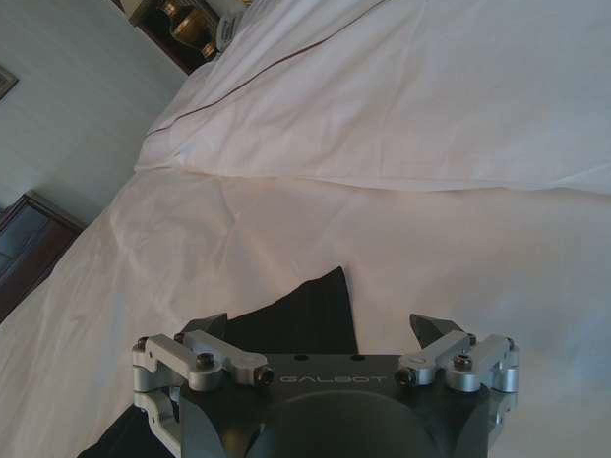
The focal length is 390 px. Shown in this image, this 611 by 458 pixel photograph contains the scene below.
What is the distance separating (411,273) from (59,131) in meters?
3.376

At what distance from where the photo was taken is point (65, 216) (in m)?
2.883

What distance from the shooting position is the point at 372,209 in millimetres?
341

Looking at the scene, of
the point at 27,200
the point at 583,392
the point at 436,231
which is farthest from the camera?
the point at 27,200

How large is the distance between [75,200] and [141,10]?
5.584 ft

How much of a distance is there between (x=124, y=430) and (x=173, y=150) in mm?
715

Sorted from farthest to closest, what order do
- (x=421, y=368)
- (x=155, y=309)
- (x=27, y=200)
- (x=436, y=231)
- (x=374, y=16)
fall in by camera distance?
(x=27, y=200) → (x=155, y=309) → (x=374, y=16) → (x=436, y=231) → (x=421, y=368)

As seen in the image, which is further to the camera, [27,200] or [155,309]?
[27,200]

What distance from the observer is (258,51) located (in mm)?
636

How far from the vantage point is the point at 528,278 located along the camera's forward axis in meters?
0.208

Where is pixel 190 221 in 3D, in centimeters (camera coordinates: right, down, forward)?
(-19.4, -1.3, 64.8)

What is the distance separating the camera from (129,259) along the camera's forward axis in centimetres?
70.7

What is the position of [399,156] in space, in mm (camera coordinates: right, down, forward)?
(72, -55, 296)

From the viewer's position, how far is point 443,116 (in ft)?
0.869

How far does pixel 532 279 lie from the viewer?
0.675ft

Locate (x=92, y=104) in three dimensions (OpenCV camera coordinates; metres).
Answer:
(-1.669, -0.980, 2.998)

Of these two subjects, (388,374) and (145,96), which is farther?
(145,96)

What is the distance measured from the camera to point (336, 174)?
1.229 feet

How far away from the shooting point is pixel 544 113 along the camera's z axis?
211 millimetres

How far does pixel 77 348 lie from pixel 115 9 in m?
3.238

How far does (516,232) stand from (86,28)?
140.63 inches

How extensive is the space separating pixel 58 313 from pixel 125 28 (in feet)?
9.689

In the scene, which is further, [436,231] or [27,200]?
[27,200]
